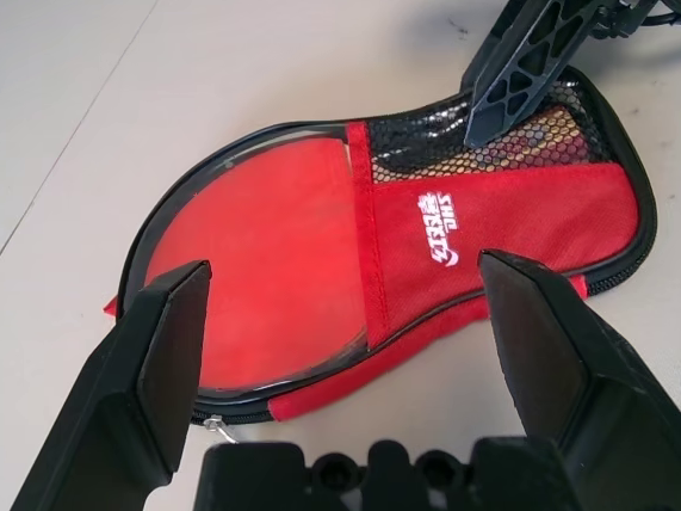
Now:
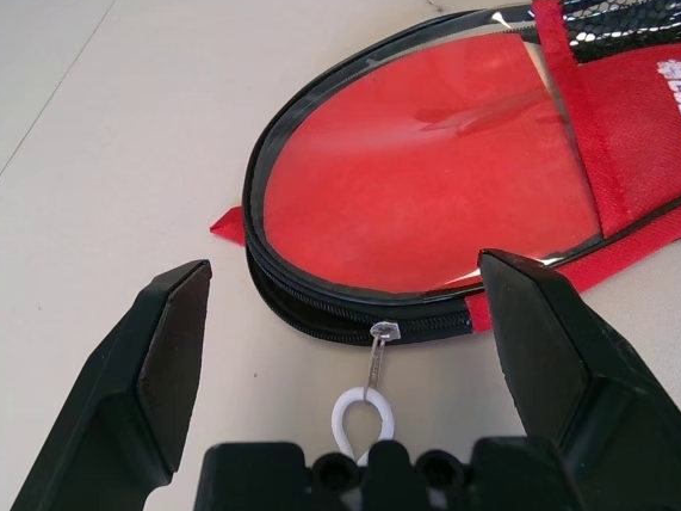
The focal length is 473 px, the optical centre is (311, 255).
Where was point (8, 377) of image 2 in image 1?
[50, 386]
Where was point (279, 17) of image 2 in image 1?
[302, 37]
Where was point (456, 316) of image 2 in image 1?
moved
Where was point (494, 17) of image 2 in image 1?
moved
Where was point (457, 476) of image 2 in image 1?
on the gripper
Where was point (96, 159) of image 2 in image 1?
[127, 176]
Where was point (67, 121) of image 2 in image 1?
[99, 138]
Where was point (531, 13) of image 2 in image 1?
moved
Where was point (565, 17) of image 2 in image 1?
moved
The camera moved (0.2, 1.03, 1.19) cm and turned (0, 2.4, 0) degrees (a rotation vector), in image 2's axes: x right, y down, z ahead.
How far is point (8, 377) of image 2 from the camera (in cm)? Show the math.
Same point in image 1: (50, 386)
Lens distortion: small
Without the rotation = (50, 386) rotated by (0, -2.4, 0) degrees = (24, 389)
Disparity in x = 24 − 8 = 16 px
Pixels from centre = 24 − 311 = -287 px
Depth = (focal length × move right − pixels from centre × move ahead) / disparity = (473 × 0.2 − (-287) × 1.19) / 16 = (94.6 − (-341.53)) / 16 = 436.13 / 16 = 27.3 cm
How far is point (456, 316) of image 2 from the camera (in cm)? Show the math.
Same point in image 1: it moved, so can't triangulate
Depth ≈ 18.5 cm
